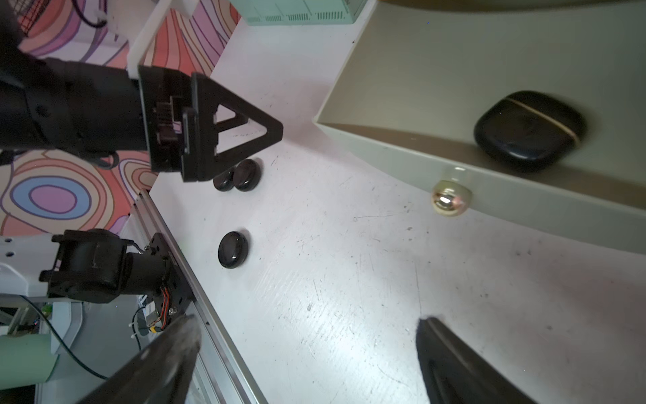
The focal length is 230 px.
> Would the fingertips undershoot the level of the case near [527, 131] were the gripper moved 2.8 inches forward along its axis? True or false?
true
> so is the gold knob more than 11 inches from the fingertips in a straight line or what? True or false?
false
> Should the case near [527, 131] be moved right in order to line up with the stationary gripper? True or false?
false
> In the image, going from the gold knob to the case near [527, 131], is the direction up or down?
up
